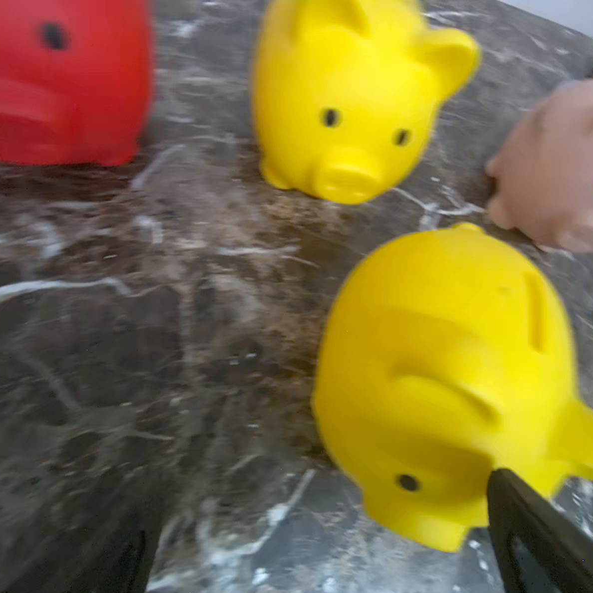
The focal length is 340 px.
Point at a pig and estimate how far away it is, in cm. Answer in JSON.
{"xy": [359, 73], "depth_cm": 14.4}
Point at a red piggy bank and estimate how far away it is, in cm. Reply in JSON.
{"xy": [23, 78], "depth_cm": 11.2}
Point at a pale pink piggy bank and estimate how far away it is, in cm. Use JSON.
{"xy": [588, 167], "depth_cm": 21.2}
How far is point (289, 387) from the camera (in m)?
0.178
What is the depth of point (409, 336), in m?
0.106
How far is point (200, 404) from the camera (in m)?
0.160
